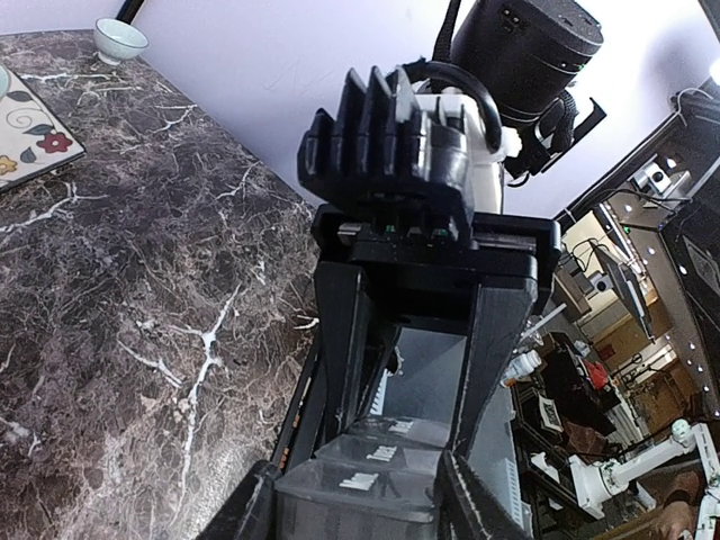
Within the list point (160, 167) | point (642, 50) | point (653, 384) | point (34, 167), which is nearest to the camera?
point (34, 167)

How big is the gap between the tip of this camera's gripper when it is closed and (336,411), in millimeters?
43

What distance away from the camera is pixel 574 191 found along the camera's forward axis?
0.701m

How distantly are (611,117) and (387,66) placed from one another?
18.20 inches

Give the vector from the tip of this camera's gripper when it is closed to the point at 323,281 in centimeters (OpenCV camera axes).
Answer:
(-1.3, -5.0, 5.5)

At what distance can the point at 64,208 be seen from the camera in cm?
32.6

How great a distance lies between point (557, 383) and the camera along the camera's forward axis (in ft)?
9.816

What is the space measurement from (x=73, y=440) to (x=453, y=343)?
717mm

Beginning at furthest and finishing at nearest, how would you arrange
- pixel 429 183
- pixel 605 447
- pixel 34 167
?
pixel 605 447 > pixel 34 167 > pixel 429 183

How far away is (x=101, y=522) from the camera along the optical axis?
193 mm

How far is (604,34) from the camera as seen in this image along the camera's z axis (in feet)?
1.745

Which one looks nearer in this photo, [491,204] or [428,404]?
[491,204]

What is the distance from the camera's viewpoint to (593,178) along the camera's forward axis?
0.678m

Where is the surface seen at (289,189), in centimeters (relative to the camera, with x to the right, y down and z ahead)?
(-11.5, -15.6, 71.6)

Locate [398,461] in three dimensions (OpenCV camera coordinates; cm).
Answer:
(1.4, 5.5, 10.1)

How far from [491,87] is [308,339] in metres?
0.396

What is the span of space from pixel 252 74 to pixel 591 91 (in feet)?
2.223

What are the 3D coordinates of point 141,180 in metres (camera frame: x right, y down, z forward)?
(-0.268, -0.117, 0.437)

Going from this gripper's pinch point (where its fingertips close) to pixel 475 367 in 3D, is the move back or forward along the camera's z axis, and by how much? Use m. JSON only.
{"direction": "forward", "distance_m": 0.031}

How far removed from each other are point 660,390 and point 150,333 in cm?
574.4

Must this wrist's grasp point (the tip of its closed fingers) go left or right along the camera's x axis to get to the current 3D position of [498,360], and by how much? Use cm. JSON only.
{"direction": "right", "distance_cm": 4.8}

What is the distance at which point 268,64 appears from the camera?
0.683m

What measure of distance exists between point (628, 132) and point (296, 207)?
2.274ft

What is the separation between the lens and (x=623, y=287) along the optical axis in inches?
25.79

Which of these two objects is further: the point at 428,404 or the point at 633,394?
the point at 633,394

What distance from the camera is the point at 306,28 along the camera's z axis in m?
0.639

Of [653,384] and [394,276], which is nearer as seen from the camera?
[394,276]
